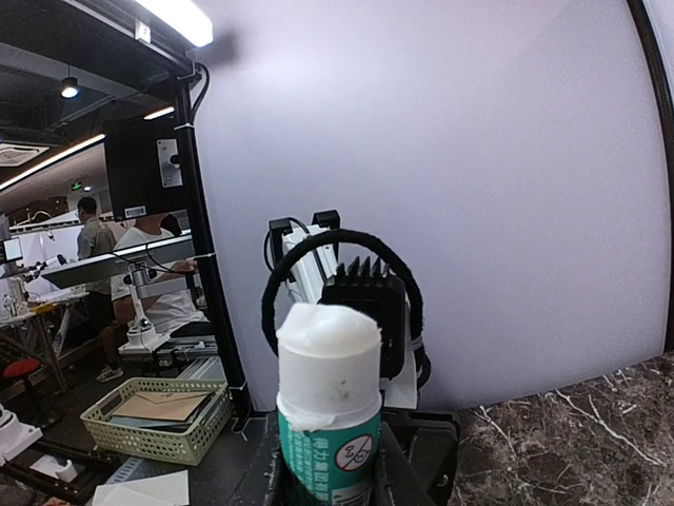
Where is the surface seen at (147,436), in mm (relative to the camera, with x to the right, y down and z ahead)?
(-332, 338, 553)

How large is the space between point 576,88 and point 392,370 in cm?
70.3

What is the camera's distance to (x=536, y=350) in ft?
2.057

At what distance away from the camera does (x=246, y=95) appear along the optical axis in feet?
2.027

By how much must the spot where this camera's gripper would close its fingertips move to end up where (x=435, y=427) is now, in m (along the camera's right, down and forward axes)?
(0.051, 0.030, 0.059)

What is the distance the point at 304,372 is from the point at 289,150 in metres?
0.601

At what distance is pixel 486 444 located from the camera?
76 millimetres

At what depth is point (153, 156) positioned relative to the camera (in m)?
0.738

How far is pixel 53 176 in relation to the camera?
347.4cm

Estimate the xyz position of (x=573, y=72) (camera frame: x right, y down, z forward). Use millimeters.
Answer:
(483, -356, 534)

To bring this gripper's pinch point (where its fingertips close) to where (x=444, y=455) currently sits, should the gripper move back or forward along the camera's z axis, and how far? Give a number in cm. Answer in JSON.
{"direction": "forward", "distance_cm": 4.1}

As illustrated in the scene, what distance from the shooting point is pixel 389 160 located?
0.609m

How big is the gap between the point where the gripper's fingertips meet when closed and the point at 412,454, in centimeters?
6.8

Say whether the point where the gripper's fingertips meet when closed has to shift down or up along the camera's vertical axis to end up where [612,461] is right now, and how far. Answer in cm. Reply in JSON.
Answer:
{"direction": "down", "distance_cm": 25.4}

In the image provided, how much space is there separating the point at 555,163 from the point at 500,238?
0.602 feet

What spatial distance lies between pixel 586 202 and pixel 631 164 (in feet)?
0.504

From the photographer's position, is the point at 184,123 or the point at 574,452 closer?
the point at 574,452

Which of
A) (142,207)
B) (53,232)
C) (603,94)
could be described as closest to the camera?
(603,94)

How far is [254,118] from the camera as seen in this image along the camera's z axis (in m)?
0.624

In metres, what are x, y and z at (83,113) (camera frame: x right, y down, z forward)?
(-2.863, -1.648, 3.359)

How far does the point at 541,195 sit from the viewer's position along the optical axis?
1.915 feet

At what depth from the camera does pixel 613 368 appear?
0.611 meters

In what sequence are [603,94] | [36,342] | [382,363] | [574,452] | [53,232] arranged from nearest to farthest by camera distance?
[382,363] → [574,452] → [603,94] → [36,342] → [53,232]

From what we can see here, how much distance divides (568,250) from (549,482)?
0.424m

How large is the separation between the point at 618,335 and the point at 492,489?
801mm

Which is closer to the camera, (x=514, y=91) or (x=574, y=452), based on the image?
(x=574, y=452)
